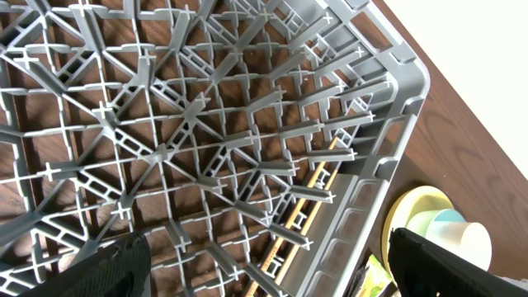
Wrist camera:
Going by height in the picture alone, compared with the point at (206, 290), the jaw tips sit higher.
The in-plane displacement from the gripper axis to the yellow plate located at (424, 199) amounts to 0.261 m to the right and 0.195 m down.
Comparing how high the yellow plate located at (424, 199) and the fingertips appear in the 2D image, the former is higher.
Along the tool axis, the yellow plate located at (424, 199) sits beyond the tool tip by 0.287 m.
